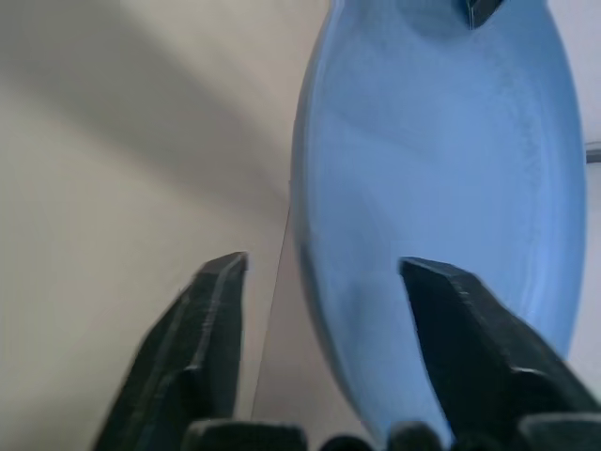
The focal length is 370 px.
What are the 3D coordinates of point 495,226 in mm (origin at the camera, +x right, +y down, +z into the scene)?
(99, 0, 182)

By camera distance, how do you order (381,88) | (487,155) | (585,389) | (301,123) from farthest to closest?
(487,155), (381,88), (301,123), (585,389)

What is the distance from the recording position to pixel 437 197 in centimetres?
14.9

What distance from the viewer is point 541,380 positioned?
6.1 centimetres

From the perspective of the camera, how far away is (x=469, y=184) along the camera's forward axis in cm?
16.6

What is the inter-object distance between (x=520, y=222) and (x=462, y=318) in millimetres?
147

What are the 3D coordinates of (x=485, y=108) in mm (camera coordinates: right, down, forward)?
(88, -55, 170)

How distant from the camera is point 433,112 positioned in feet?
0.480

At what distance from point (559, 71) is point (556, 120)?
0.024 metres

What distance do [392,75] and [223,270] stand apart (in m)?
0.093

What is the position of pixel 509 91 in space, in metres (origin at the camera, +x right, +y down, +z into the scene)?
(0.103, -0.066, 0.176)

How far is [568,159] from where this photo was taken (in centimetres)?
19.4

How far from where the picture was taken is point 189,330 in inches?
2.65

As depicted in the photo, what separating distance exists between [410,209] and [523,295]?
0.326 ft

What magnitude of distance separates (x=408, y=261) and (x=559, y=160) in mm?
149

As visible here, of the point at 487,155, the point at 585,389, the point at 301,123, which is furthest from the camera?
the point at 487,155

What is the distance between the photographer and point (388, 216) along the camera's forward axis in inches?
5.07

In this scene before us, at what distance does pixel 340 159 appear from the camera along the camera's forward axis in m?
0.116

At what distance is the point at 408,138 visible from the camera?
0.138m

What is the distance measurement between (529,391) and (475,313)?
0.59 inches

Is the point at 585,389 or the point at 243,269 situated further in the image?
the point at 243,269

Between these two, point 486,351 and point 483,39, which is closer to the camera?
point 486,351

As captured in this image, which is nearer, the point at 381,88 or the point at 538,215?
the point at 381,88
